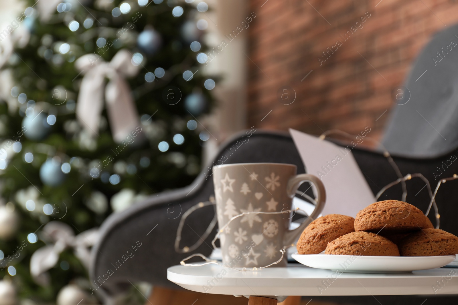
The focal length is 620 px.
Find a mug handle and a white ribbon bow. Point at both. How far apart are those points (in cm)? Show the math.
Mug handle: at (317, 209), depth ≈ 59.8 cm
White ribbon bow: at (112, 94), depth ≈ 152.9 cm
Gap in the image plane ≈ 42.0 cm
Depth gap = 152.9 - 59.8 = 93.1 cm
Total distance = √(gap in the image plane² + depth gap²) = √(42.0² + 93.1²) = 102.1 cm
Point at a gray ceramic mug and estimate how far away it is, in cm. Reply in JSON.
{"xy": [258, 198], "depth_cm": 58.9}
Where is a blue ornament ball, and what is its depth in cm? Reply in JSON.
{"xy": [35, 126], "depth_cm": 153.7}
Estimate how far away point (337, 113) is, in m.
1.946
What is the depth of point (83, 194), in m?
1.554
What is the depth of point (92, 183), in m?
1.594
